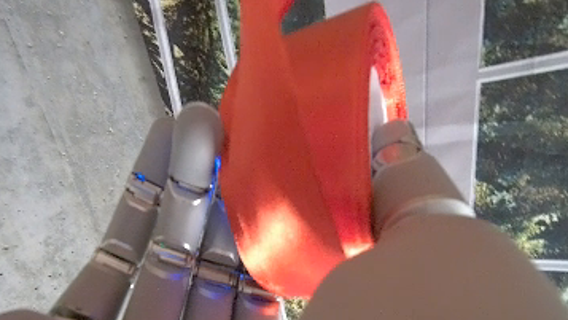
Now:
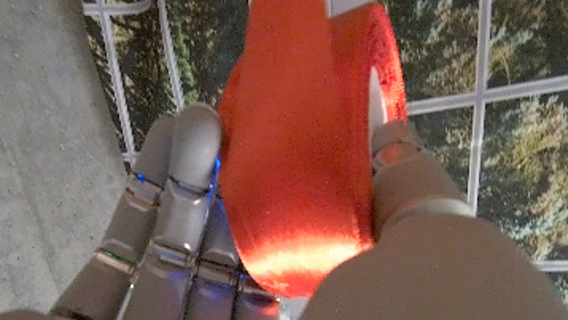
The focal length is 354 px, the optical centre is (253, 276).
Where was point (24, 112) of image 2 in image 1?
[71, 95]
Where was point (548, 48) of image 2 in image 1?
out of view
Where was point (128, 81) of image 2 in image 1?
[177, 52]
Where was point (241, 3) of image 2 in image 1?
out of view
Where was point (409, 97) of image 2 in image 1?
[531, 51]
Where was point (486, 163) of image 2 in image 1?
out of view
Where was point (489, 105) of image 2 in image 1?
out of view
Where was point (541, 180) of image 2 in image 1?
out of view
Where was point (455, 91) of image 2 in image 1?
out of view
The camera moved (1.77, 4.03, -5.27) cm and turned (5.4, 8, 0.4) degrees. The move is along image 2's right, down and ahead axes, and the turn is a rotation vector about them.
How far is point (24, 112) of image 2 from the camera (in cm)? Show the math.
Same point in image 1: (71, 95)
Lens distortion: small, but non-square pixels can throw off triangulation
Depth ≈ 52.4 cm
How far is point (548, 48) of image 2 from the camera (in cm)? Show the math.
Same point in image 1: out of view, so can't triangulate
Depth ≈ 37.9 cm
